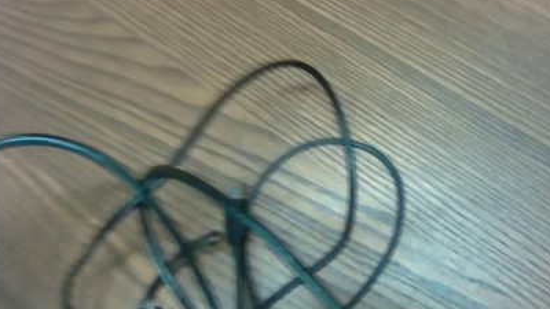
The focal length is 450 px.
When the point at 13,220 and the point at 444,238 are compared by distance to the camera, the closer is the point at 444,238.
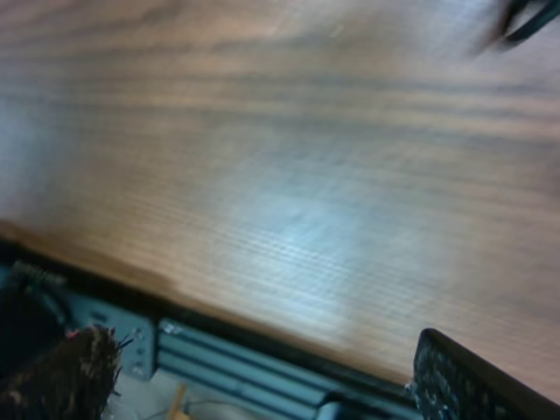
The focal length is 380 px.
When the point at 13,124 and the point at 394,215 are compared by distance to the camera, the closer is the point at 394,215.
